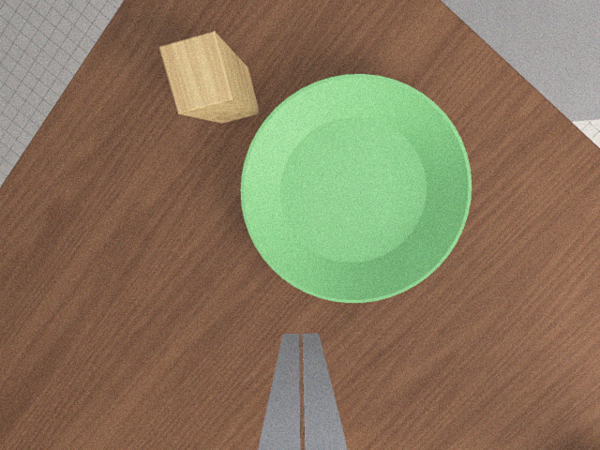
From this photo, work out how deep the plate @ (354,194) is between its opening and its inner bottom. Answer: 2.0 cm
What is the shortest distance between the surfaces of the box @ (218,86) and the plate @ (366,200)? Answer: 1.1 cm
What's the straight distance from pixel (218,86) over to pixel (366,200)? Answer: 19.2 cm
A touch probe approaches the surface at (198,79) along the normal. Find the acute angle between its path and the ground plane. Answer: 90°
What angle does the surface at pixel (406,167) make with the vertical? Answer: 90°
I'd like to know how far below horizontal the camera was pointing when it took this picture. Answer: 78°
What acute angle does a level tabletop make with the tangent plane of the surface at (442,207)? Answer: 30°
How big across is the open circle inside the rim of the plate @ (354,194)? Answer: 21.0 cm
